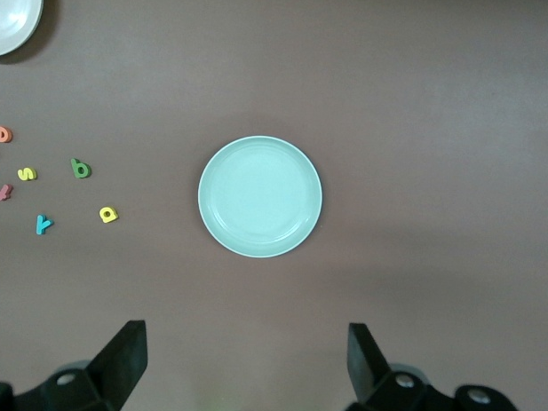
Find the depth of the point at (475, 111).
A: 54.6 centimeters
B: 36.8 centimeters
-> A
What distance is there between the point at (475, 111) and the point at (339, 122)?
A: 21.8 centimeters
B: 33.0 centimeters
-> A
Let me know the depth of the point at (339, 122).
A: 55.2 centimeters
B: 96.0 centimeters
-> A
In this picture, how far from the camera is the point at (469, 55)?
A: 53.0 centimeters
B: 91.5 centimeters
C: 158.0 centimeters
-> A
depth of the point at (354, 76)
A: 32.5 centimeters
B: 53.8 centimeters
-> B
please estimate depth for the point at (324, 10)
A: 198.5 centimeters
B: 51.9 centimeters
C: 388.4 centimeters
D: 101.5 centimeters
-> B
